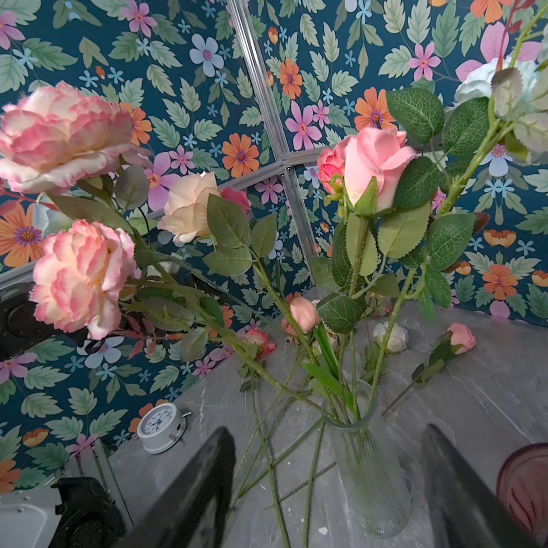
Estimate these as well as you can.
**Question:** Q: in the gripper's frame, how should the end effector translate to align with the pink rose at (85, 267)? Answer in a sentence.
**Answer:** Depth aside, aligning with the pink rose at (85, 267) needs a move of 0.134m left and 0.010m up.

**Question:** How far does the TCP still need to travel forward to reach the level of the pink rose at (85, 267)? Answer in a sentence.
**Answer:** Along the tool axis, the pink rose at (85, 267) sits beyond the tool tip by 0.093m.

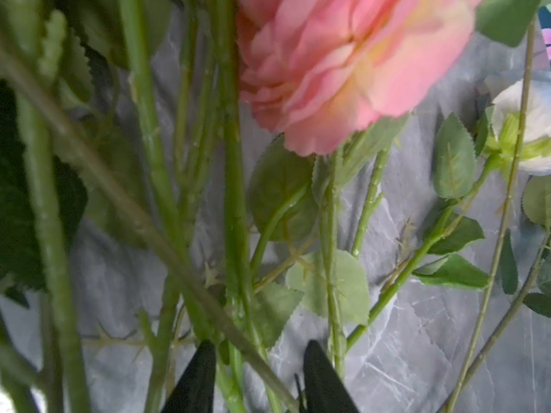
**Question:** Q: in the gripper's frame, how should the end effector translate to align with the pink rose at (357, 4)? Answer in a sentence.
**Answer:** Depth aside, aligning with the pink rose at (357, 4) needs a move of 0.020m right and 0.094m up.

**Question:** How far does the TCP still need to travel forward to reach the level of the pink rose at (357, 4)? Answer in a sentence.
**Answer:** Along the tool axis, the pink rose at (357, 4) sits beyond the tool tip by 0.012m.

